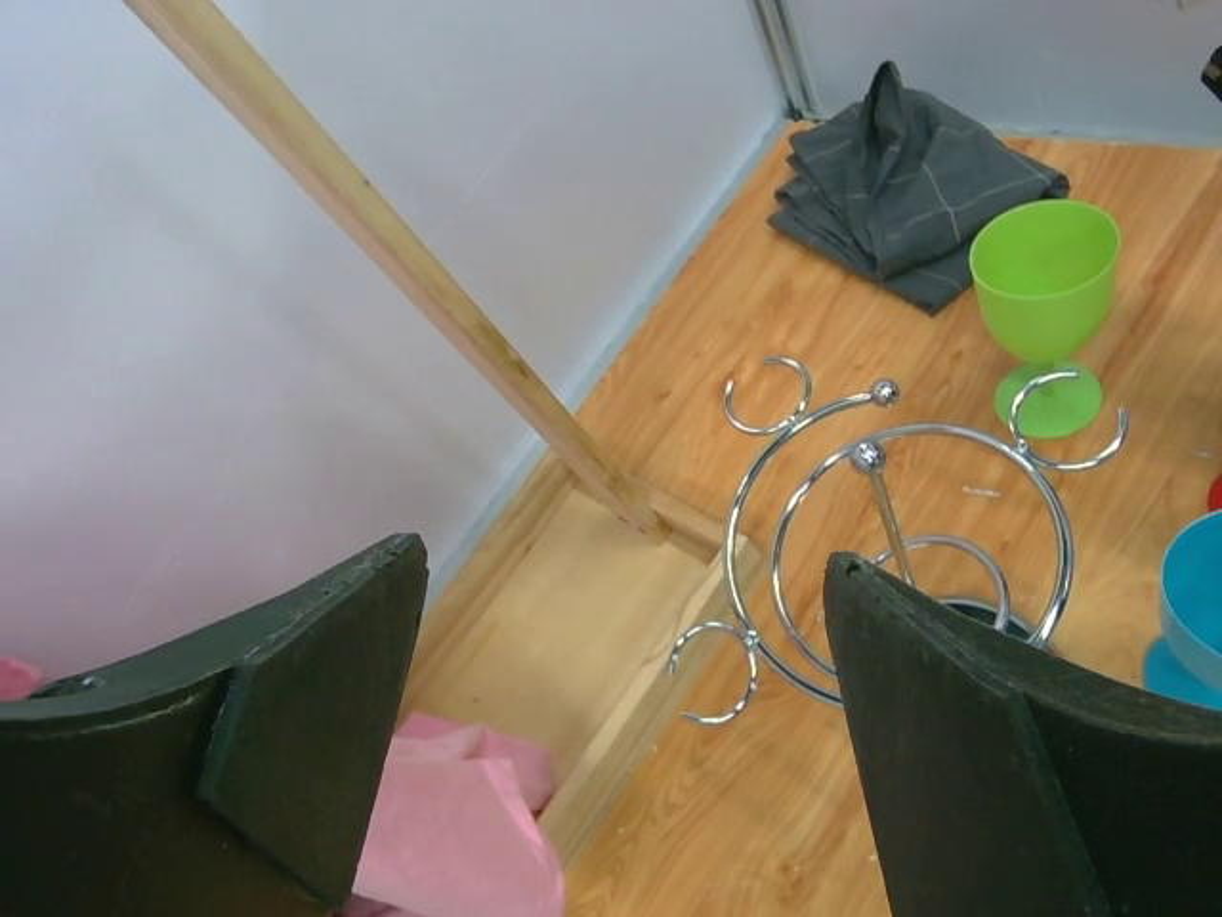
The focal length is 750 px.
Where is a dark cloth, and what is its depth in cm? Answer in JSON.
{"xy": [898, 182], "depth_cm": 71.6}
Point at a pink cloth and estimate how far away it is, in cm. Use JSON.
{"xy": [455, 845], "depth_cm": 35.4}
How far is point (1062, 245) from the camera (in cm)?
49.4
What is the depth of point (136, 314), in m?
0.528
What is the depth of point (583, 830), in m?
0.563
